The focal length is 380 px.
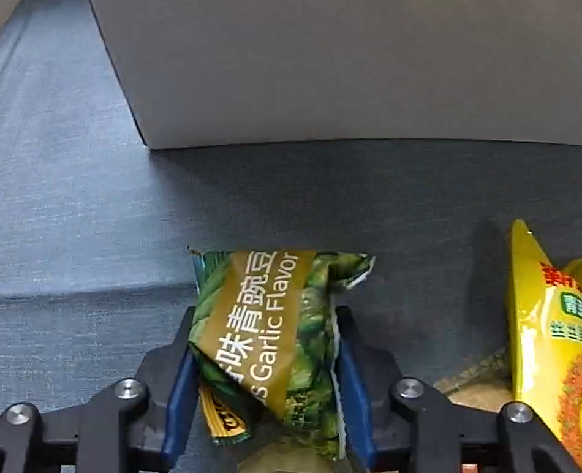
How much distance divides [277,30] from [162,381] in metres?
0.107

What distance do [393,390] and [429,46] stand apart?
0.368 ft

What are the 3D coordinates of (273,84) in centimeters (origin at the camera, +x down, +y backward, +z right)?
(-5.6, -13.0, -0.6)

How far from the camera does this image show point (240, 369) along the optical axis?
0.091 m

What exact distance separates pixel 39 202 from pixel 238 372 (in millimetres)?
124

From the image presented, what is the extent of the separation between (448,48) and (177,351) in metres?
0.135

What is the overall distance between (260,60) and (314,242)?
70 mm

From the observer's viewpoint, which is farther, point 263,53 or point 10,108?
point 10,108

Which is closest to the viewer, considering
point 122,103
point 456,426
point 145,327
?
point 456,426

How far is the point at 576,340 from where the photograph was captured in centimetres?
10.2

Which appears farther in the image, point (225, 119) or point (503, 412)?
point (225, 119)

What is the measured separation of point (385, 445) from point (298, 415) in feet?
0.093

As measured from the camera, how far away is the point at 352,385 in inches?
3.41

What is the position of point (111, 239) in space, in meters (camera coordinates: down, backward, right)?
(0.002, -0.140, -0.072)

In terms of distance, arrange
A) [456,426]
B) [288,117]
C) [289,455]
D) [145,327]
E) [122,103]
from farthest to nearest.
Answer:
[122,103]
[288,117]
[145,327]
[289,455]
[456,426]

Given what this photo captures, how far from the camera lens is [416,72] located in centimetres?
12.8

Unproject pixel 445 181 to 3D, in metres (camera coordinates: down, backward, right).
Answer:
(-0.024, -0.161, 0.071)

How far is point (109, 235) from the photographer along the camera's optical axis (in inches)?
5.52

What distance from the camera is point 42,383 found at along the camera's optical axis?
0.372 feet

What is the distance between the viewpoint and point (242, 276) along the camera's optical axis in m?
0.107

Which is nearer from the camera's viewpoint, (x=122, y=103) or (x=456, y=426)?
(x=456, y=426)

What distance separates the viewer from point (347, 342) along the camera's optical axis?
10.0cm

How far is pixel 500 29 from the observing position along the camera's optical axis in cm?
10.6
